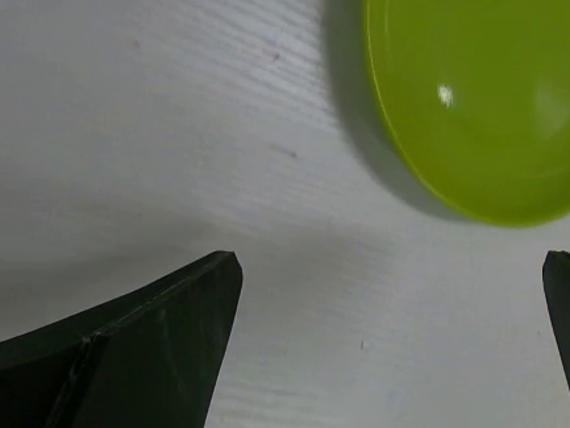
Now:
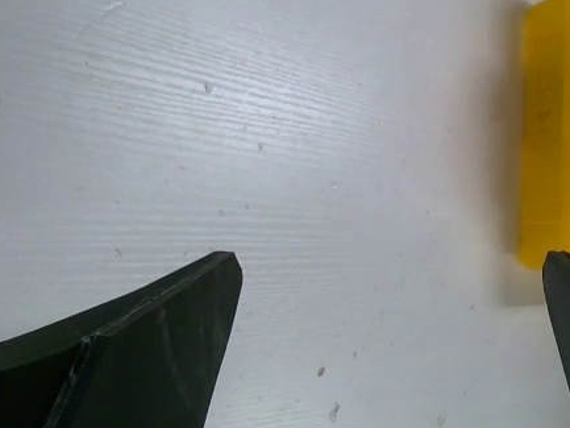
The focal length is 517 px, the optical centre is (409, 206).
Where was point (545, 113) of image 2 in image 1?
out of view
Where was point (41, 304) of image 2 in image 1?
out of view
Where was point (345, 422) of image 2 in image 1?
out of view
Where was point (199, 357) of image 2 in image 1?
on the gripper
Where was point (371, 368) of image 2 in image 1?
out of view
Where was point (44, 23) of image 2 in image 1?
hidden
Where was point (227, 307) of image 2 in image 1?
on the gripper
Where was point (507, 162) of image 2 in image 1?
out of view
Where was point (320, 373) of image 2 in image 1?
out of view
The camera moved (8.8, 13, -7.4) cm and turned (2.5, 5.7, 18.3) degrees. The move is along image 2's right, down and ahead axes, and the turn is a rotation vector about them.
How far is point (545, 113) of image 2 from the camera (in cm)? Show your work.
Match in image 1: out of view, so can't triangulate
Depth ≈ 40.0 cm
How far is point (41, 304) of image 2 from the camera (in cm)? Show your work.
Match in image 1: out of view, so can't triangulate
Depth ≈ 22.0 cm
